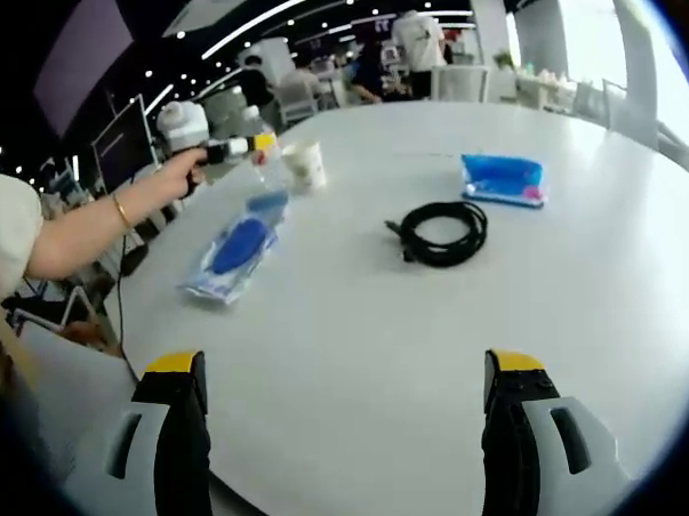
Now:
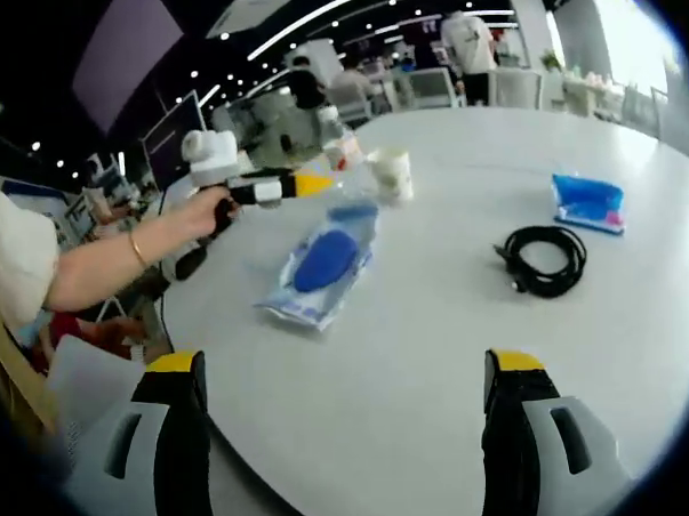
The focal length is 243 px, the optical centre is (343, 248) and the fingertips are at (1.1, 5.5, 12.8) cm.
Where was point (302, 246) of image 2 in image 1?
[223, 234]
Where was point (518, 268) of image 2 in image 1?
[409, 240]
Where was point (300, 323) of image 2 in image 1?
[210, 298]
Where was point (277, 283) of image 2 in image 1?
[198, 267]
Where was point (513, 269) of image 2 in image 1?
[405, 242]
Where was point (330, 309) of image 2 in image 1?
[236, 285]
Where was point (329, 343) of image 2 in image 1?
[237, 316]
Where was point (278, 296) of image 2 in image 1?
[197, 277]
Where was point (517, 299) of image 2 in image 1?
[406, 270]
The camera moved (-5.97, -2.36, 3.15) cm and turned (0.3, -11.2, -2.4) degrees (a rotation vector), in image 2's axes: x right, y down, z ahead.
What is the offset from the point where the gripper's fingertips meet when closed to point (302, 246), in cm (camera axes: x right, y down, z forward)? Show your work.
Match in image 1: (223, 234)
Lens distortion: too large to triangulate
Depth by eye ≈ 36.8 cm
Right of the camera ≈ -6.2 cm
Down from the camera ≈ -0.5 cm
From the fingertips = (right, down, depth) − fingertips = (-6.2, -0.5, 36.8) − (1.1, 5.5, 12.8) = (-7.3, -6.0, 24.0) cm
Is that point where the fingertips would close? no
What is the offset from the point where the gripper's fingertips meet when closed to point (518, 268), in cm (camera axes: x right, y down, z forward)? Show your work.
Match in image 1: (409, 240)
Lens distortion: too large to triangulate
Depth by eye ≈ 19.9 cm
Right of the camera ≈ 17.8 cm
Down from the camera ≈ 2.0 cm
From the fingertips = (right, down, depth) − fingertips = (17.8, 2.0, 19.9) − (1.1, 5.5, 12.8) = (16.7, -3.5, 7.1) cm
Is that point where the fingertips would close? no
